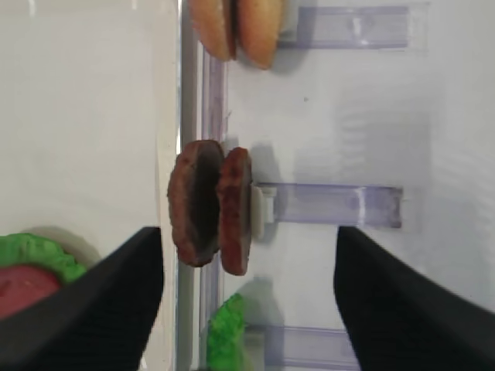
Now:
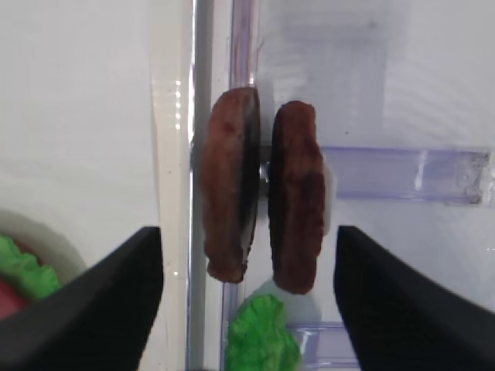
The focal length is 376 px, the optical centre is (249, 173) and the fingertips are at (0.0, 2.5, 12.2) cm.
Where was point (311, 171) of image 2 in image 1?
[231, 184]
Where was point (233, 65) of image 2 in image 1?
[211, 127]
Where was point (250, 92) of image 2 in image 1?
[208, 142]
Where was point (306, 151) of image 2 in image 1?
[231, 174]
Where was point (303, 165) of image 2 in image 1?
[227, 181]
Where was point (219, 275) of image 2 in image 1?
[183, 258]
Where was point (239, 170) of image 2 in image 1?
[191, 186]
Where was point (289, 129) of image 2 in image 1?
[226, 163]
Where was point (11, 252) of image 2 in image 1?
[58, 252]
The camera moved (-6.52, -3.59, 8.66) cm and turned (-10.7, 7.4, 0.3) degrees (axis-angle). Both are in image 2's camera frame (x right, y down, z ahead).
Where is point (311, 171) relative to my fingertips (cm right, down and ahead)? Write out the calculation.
Match in image 1: (231, 184)
Lens distortion: small
Without the rotation = (231, 184) rotated by (10.7, -7.4, -0.3) degrees = (181, 113)
Shift in x = 181 - 311 = -130 px
Pixels from centre = 181 - 249 = -68 px
Depth = (focal length * move right - pixels from centre * move ahead) / shift = (376 * (-6.52) - (-68) * 8.66) / (-130) = (-2451.52 - (-588.88)) / (-130) = -1862.64 / (-130) = 14.3 cm
Right of the camera = (x - centre x) * depth / focal length = (311 - 249) * 14.3 / 376 = 2.4 cm
Down from the camera = (y - centre y) * depth / focal length = (171 - 173) * 14.3 / 376 = -0.1 cm
From the fingertips = (right, down, depth) - fingertips = (2.4, -0.1, 14.3) - (0.0, 2.5, 12.2) = (2.4, -2.6, 2.1) cm
Between the fingers? no
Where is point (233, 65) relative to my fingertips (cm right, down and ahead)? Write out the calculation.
Match in image 1: (211, 127)
Lens distortion: small
Without the rotation = (211, 127) rotated by (10.7, -7.4, -0.3) degrees = (158, 52)
Shift in x = 158 - 233 = -75 px
Pixels from centre = 158 - 249 = -91 px
Depth = (focal length * move right - pixels from centre * move ahead) / shift = (376 * (-6.52) - (-91) * 8.66) / (-75) = (-2451.52 - (-788.06)) / (-75) = -1663.46 / (-75) = 22.2 cm
Right of the camera = (x - centre x) * depth / focal length = (233 - 249) * 22.2 / 376 = -0.9 cm
Down from the camera = (y - centre y) * depth / focal length = (65 - 173) * 22.2 / 376 = -6.4 cm
From the fingertips = (right, down, depth) - fingertips = (-0.9, -6.4, 22.2) - (0.0, 2.5, 12.2) = (-0.9, -8.9, 10.0) cm
Between the fingers? no
